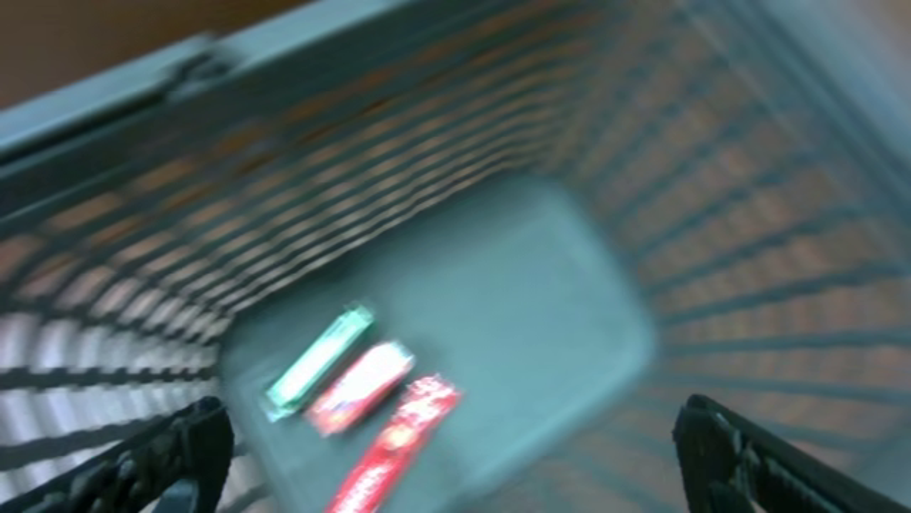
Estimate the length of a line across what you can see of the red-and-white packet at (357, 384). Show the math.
True size ≈ 3.4 cm
Edges: (345, 371), (375, 403)
Size in the image = √((375 − 345)² + (403 − 371)²) = 44 px
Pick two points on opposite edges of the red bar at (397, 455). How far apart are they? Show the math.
True size ≈ 3.4 cm
Edges: (376, 439), (409, 464)
Size in the image = √((409 − 376)² + (464 − 439)²) = 41 px
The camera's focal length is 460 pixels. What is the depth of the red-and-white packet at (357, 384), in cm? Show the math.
Depth = focal length × true size ÷ size in the image = 460 × 3.4 ÷ 44 = 35.5 cm
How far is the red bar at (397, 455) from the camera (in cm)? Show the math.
Depth = focal length × true size ÷ size in the image = 460 × 3.4 ÷ 41 = 38.1 cm
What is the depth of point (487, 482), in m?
0.375
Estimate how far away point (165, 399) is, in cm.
30.7
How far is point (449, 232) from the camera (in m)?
0.434
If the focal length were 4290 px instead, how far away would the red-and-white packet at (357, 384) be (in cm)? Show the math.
Depth = focal length × true size ÷ size in the image = 4290 × 3.4 ÷ 44 = 331.5 cm
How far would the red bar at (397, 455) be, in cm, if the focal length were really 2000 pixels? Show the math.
Depth = focal length × true size ÷ size in the image = 2000 × 3.4 ÷ 41 = 165.9 cm
